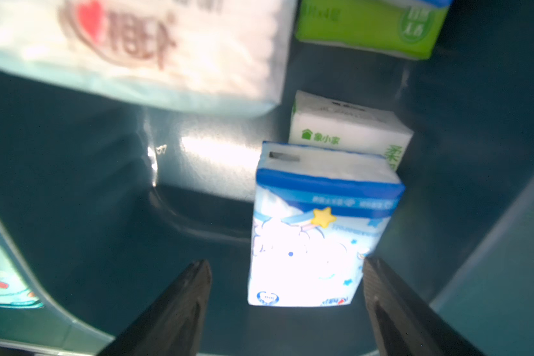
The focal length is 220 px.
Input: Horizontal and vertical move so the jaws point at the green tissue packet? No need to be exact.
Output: right: 2 cm / up: 9 cm
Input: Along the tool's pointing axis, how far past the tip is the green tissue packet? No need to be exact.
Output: 2 cm
